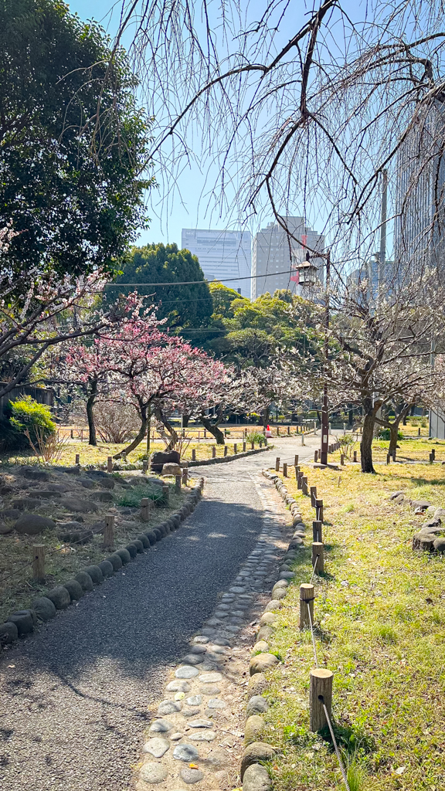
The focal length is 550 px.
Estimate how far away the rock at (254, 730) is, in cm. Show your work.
Edges: (256, 714), (246, 744)
Real size ≈ 16.6 cm
Size in pixels = sqrt((256 - 246)^2 + (744 - 714)^2) = 32 px
Distance = focal length * real size / size in pixels = 550 * 16.6 / 32 = 285.3 cm
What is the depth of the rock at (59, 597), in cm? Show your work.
Edges: (52, 589), (67, 607)
Real size ≈ 20.1 cm
Size in pixels = sqrt((67 - 52)^2 + (607 - 589)^2) = 23 px
Distance = focal length * real size / size in pixels = 550 * 20.1 / 23 = 480.7 cm
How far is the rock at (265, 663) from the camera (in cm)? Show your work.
Edges: (249, 671), (278, 659)
Real size ≈ 20.8 cm
Size in pixels = sqrt((278 - 249)^2 + (671 - 659)^2) = 31 px
Distance = focal length * real size / size in pixels = 550 * 20.8 / 31 = 369.0 cm
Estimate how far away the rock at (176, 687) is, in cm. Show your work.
Edges: (166, 686), (190, 687)
Real size ≈ 15.9 cm
Size in pixels = sqrt((190 - 166)^2 + (687 - 686)^2) = 24 px
Distance = focal length * real size / size in pixels = 550 * 15.9 / 24 = 364.4 cm
